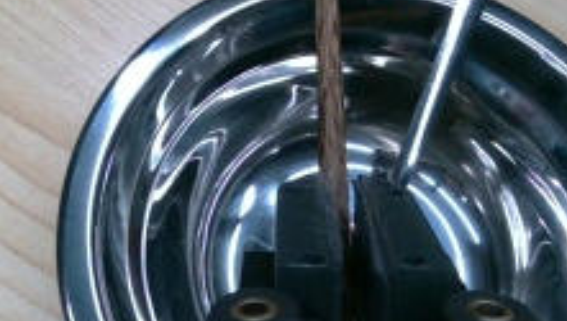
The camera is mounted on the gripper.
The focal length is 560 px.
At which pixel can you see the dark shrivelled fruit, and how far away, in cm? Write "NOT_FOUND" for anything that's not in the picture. NOT_FOUND
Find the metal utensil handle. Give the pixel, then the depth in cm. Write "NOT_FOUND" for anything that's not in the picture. <463, 24>, 14.4 cm
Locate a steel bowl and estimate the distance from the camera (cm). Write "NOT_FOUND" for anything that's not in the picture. <137, 116>, 12.6 cm
